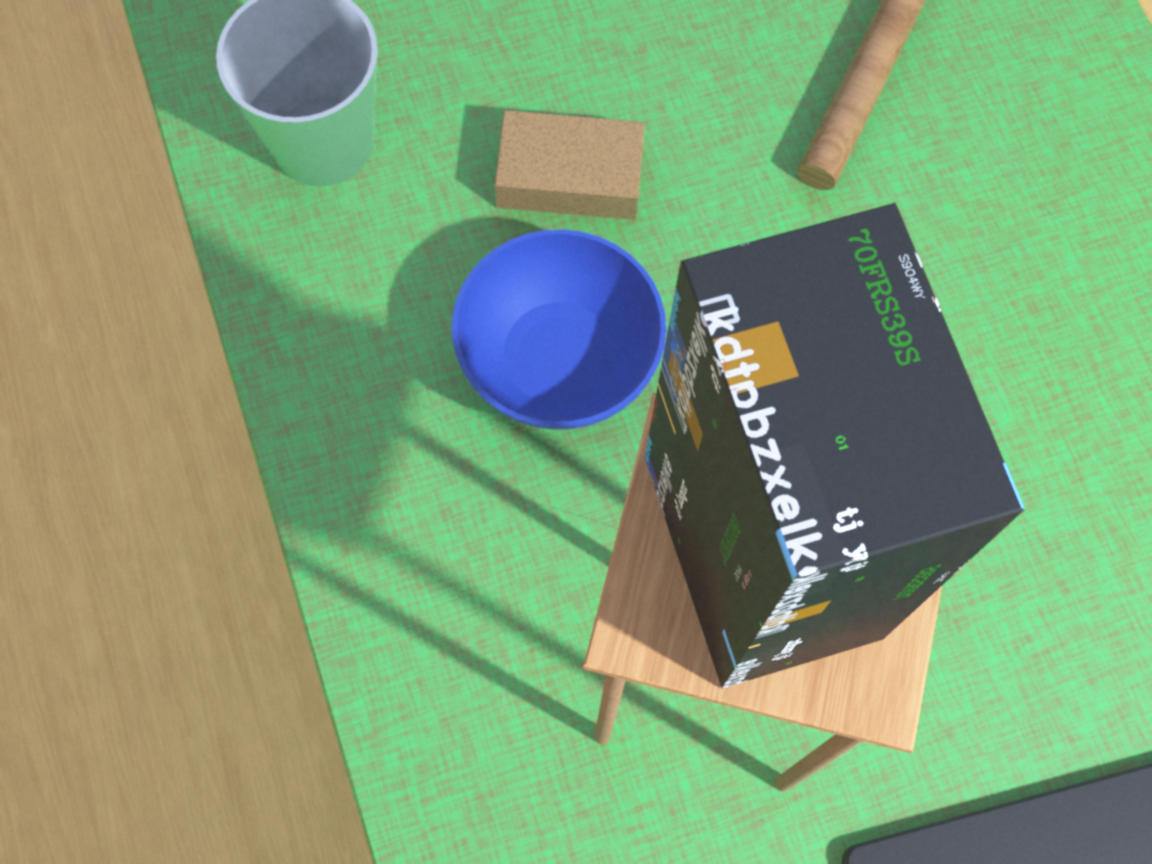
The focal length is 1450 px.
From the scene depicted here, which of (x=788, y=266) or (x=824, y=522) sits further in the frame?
(x=788, y=266)

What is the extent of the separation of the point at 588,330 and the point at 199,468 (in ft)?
2.416

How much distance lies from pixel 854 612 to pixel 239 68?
54.0 centimetres

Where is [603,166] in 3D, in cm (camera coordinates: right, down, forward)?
(1.6, -15.8, 86.2)

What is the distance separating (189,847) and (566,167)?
0.812 m

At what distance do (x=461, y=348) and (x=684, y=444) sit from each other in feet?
1.176

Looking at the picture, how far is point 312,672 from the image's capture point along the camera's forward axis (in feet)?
4.612

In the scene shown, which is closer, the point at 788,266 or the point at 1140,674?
the point at 788,266

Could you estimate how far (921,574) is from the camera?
42.4 cm

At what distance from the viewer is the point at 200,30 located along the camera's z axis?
92.4 centimetres

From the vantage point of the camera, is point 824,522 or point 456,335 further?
point 456,335

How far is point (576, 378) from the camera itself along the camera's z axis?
844mm

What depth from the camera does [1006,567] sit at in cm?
81.5

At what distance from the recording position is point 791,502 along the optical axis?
1.232 feet

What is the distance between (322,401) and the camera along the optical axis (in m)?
0.842

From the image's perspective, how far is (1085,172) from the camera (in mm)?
898

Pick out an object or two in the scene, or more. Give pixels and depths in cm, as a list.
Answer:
- cup (304, 80): 88.7 cm
- bowl (559, 328): 85.5 cm

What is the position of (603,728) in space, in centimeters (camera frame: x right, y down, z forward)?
(1.4, 14.7, 72.1)
